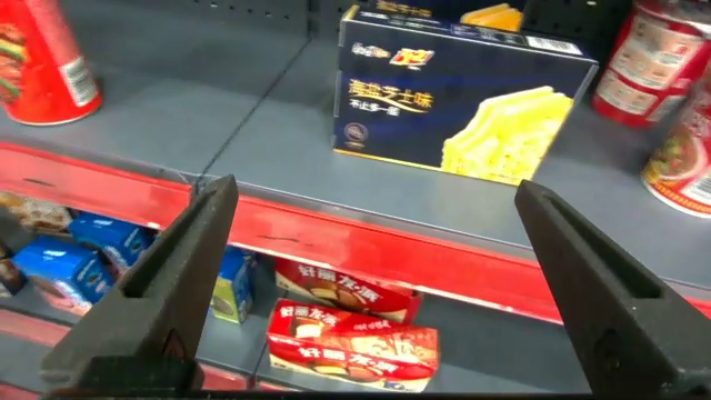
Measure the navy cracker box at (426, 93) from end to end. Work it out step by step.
Physical span ≈ 17.0 cm
Edges: (337, 79), (565, 117)
Apparent span = sqrt((565 - 337)^2 + (117 - 79)^2) = 231 px
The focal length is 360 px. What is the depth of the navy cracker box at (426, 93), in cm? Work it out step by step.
Depth = focal length * physical span / apparent span = 360 * 17.0 / 231 = 26.5 cm
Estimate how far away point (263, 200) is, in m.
0.27
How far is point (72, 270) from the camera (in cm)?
51.8
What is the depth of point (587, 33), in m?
0.42
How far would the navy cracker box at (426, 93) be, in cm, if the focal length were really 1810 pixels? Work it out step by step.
Depth = focal length * physical span / apparent span = 1810 * 17.0 / 231 = 133.2 cm
